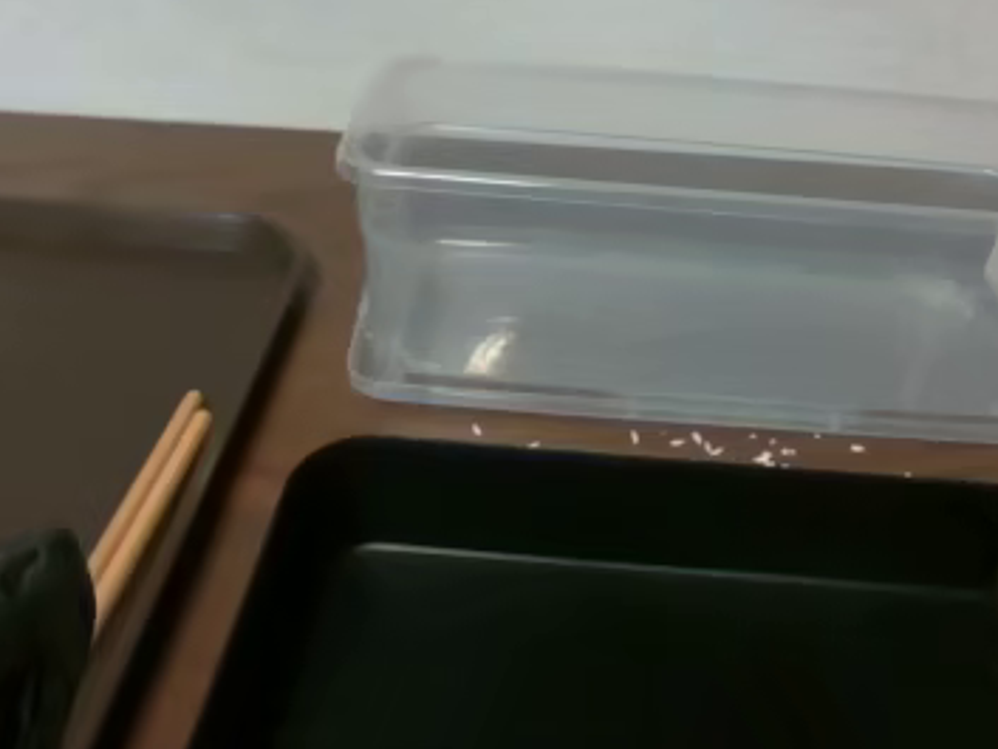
How far must the jaws travel forward to reach the level of the black tray near (535, 611), in centimetres? Answer: The black tray near (535, 611) is 14.9 cm ahead.
Based on the wrist camera, what up or down move of the end effector aligns it with the black tray near (535, 611), in centimetres? Answer: Just 15.1 cm down.
